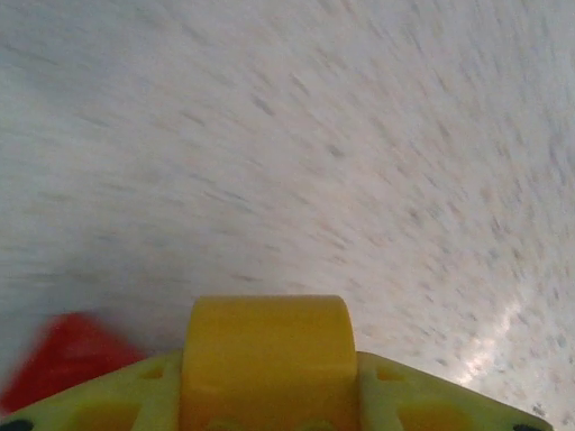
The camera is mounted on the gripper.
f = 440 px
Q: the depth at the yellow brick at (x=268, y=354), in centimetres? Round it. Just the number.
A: 8
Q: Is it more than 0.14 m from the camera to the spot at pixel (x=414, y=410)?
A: No.
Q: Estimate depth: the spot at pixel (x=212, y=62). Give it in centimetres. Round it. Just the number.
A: 16
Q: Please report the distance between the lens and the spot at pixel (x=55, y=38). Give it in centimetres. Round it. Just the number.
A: 16
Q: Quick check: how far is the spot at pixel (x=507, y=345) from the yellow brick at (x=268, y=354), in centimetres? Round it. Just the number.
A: 12
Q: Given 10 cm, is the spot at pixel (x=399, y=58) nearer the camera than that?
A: No.
